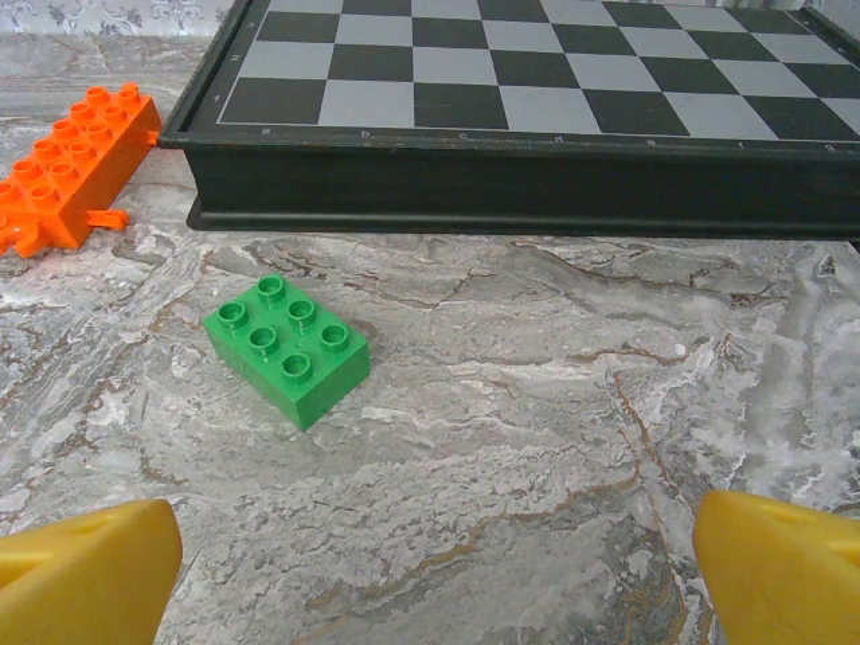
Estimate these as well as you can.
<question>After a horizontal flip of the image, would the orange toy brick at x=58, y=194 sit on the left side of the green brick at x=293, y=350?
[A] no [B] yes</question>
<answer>[A]</answer>
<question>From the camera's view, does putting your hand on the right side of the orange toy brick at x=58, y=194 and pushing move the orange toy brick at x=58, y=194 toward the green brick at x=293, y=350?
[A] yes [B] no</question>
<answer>[B]</answer>
